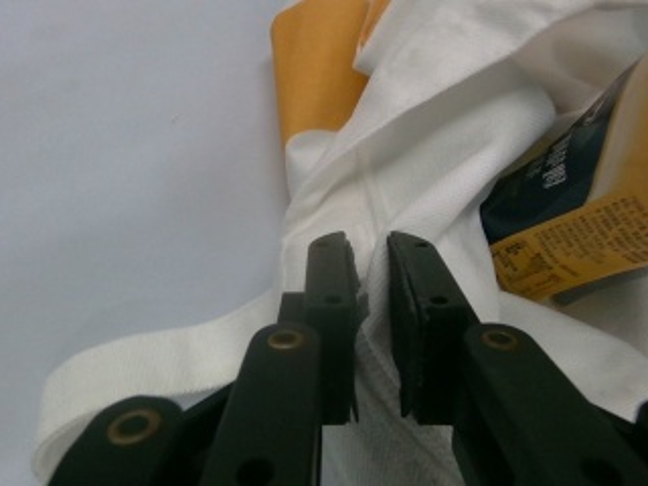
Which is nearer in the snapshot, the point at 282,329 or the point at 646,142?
the point at 282,329

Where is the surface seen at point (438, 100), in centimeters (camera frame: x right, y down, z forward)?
(3.3, -4.1, 12.6)

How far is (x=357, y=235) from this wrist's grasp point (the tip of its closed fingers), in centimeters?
1.3

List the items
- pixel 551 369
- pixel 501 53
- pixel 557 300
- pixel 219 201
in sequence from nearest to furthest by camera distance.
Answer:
pixel 551 369
pixel 501 53
pixel 557 300
pixel 219 201

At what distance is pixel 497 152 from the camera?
123 mm

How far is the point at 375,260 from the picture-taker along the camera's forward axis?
106mm

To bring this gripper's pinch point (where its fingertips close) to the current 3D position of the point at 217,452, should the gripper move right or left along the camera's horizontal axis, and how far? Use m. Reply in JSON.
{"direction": "left", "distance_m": 0.022}

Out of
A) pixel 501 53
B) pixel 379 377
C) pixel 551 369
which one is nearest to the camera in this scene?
pixel 551 369

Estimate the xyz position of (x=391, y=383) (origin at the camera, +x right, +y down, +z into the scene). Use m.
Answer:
(0.014, 0.030, 0.093)

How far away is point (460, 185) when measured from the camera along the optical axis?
120mm

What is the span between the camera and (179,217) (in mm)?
182

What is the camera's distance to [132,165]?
18.4cm

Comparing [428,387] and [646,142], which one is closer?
[428,387]

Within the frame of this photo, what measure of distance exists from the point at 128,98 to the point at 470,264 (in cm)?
16.1

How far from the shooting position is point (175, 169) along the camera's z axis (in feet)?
0.618

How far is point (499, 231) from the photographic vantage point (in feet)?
0.514

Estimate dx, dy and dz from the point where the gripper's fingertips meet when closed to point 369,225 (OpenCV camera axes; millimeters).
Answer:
(3, -12, 10)

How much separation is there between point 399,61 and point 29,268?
15.0cm

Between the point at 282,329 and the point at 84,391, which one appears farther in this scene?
the point at 84,391

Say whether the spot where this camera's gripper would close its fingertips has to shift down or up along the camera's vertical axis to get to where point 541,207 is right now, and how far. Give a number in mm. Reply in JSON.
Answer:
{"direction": "up", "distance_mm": 19}

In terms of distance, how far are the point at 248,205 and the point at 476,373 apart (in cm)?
14.3

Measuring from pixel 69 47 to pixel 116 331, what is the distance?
0.426 feet

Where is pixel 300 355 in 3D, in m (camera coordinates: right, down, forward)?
(-0.004, 0.017, 0.068)

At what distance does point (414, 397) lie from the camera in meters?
0.078

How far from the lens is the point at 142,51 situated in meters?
0.204

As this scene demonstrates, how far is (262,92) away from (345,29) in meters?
0.055

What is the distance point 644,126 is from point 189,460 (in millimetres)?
116
